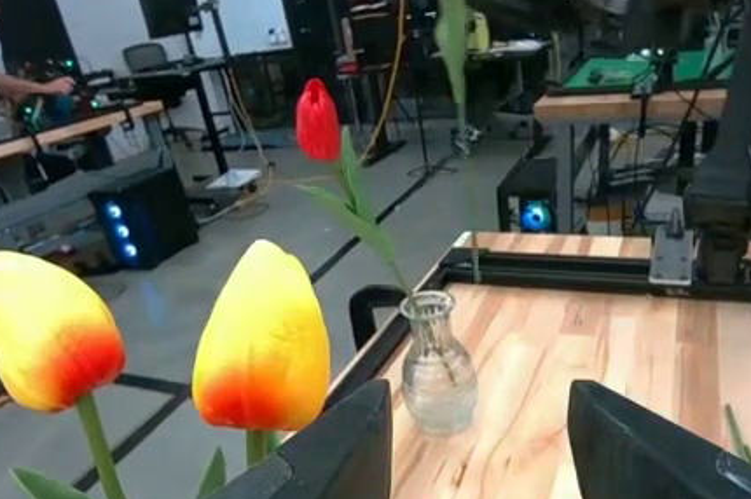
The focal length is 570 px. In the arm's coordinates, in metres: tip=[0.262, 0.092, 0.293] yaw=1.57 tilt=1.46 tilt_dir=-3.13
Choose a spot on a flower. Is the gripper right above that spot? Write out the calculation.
Flower: pixel (48, 325)
Spot straight below the gripper: below the image
Offset right in the image ≈ -0.107 m
Offset up in the image ≈ 0.038 m
Image right, in the arm's axes = (cos(yaw), sin(yaw)) = (cos(1.57), sin(1.57)) = (0.001, 1.000)
Image up, in the arm's axes = (-sin(yaw), cos(yaw)) = (-1.000, 0.001)
Move = offset right × image right + offset up × image up = -0.107 × (0.001, 1.000) + 0.038 × (-1.000, 0.001) = (-0.038, -0.107) m
New position = tip + move = (0.262, 0.092) + (-0.038, -0.107) = (0.224, -0.015) m
Distance to move = √((-0.038)² + (-0.107)²) = 0.114 m
Lined up (within 0.02 m)? 0.114 ≥ 0.02, so no
